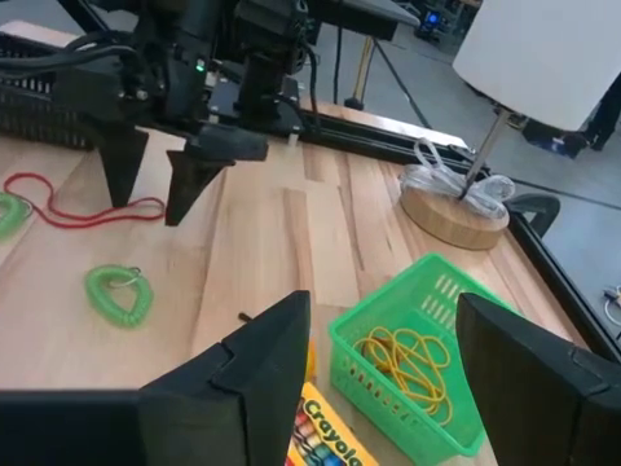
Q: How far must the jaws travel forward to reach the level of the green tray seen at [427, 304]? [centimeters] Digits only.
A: 24.2
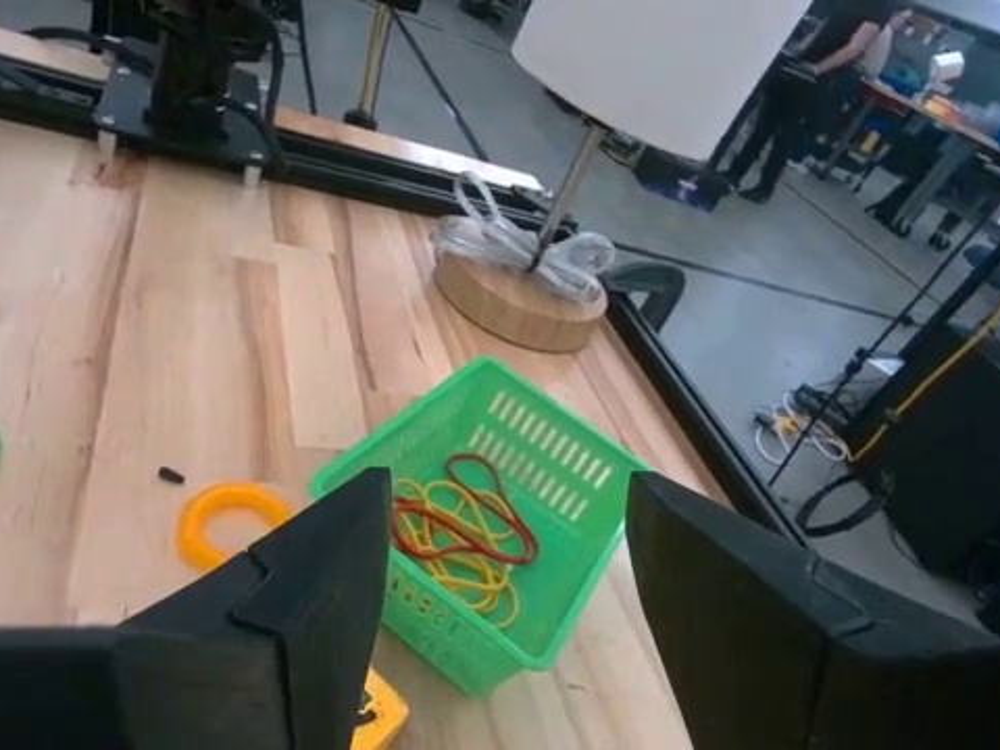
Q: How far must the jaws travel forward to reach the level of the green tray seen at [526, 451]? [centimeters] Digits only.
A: 24.4
